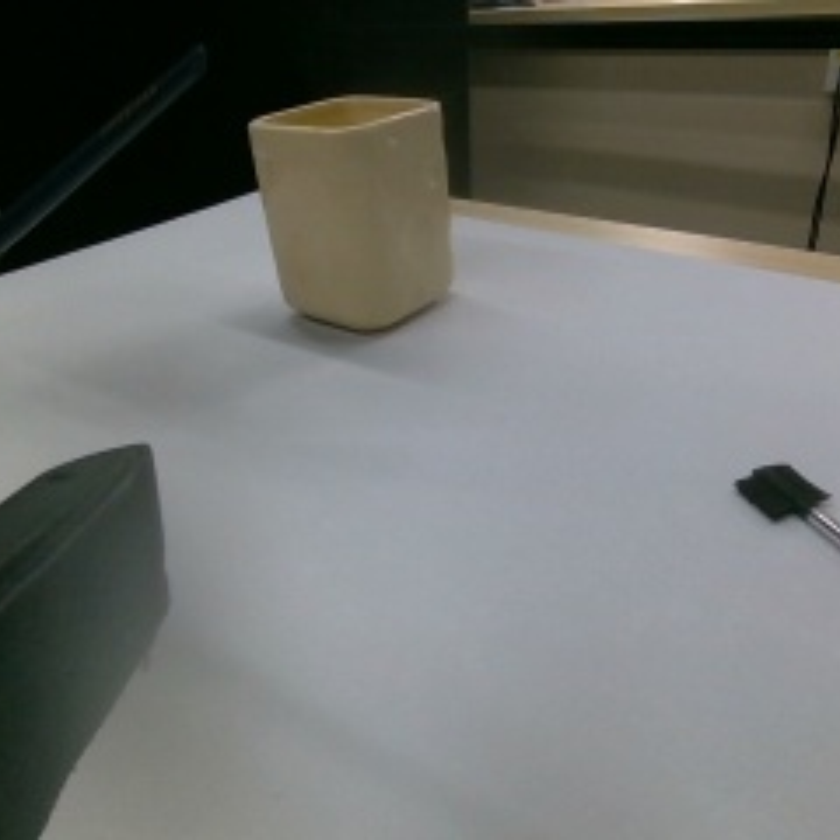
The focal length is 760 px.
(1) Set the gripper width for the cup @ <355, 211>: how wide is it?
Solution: 9.9 centimetres, roughly.
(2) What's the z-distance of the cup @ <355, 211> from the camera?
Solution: 38.0 centimetres, roughly.
